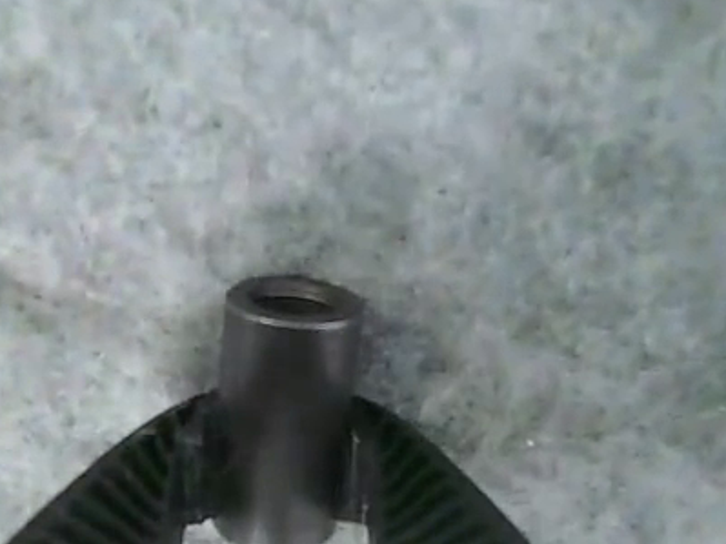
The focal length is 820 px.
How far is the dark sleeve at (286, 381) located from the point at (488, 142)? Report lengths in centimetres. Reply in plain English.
The segment joining the dark sleeve at (286, 381) and the point at (488, 142) has a length of 4.3cm.
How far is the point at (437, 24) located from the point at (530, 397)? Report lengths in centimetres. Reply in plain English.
The segment joining the point at (437, 24) and the point at (530, 397) has a length of 5.8cm.
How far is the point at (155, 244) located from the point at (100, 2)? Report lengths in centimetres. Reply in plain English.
The segment joining the point at (155, 244) and the point at (100, 2) has a length of 3.4cm.
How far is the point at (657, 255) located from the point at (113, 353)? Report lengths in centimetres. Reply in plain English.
The segment joining the point at (657, 255) and the point at (113, 353) has a length of 8.2cm.
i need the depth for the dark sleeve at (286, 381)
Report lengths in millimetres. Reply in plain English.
The depth of the dark sleeve at (286, 381) is 106mm.
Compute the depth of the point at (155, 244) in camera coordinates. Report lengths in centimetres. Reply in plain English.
From the viewpoint of this photo, the point at (155, 244) is 11.9cm away.
